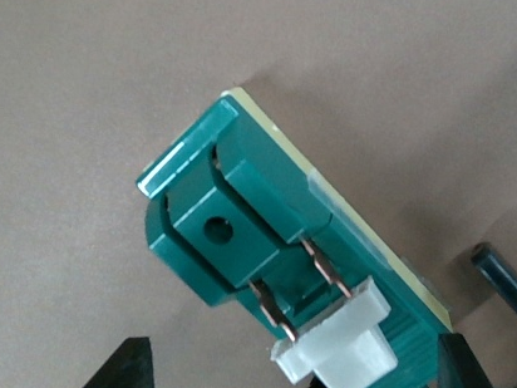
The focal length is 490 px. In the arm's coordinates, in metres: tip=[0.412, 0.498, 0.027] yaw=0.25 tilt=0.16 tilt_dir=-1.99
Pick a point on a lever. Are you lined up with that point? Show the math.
Lever: at (338, 354)
Going straight down, the gripper lands at: (296, 343)
Offset right in the picture ≈ 0.015 m
Offset up in the picture ≈ 0.007 m (measured in the arm's xy plane; from this camera angle, the point appears below the landing spot)
Picture right, in the arm's axes = (cos(yaw), sin(yaw)) = (cos(0.25), sin(0.25)) = (0.969, 0.247)
Picture up, in the arm's axes = (-sin(yaw), cos(yaw)) = (-0.247, 0.969)
Move = offset right · picture right + offset up · picture up = 0.015 · (0.969, 0.247) + 0.007 · (-0.247, 0.969) = (0.013, 0.010) m
Target = tip + move = (0.412, 0.498) + (0.013, 0.010) = (0.425, 0.508) m
Distance to move = √(0.013² + 0.010²) = 0.016 m
Lined up (within 0.02 m)? 0.016 < 0.02, so yes
